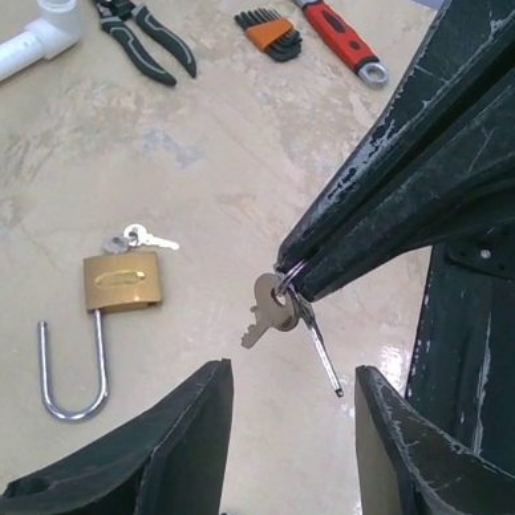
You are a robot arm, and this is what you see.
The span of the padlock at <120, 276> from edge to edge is 5.5 cm.
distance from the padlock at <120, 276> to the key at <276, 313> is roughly 34.3 cm
